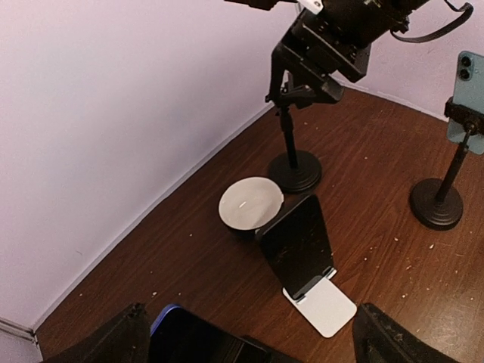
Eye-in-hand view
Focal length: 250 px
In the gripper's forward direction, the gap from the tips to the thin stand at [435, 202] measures 28 centimeters.
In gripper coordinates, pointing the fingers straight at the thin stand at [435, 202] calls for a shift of 34 centimeters to the right and 9 centimeters down.
